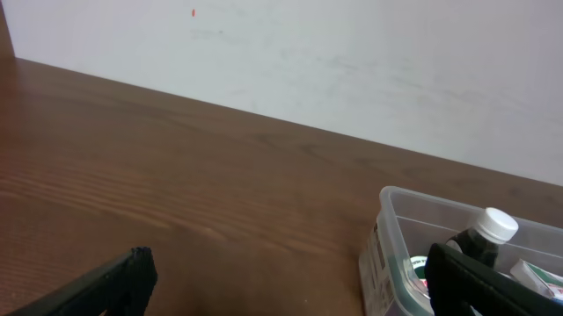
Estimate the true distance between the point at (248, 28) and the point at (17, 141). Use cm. Roughly 39.3 centimetres.
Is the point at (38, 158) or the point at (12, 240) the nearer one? The point at (12, 240).
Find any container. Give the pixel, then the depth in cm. (386, 229), 24.9 centimetres
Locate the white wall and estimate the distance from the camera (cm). (353, 53), 54.0 centimetres
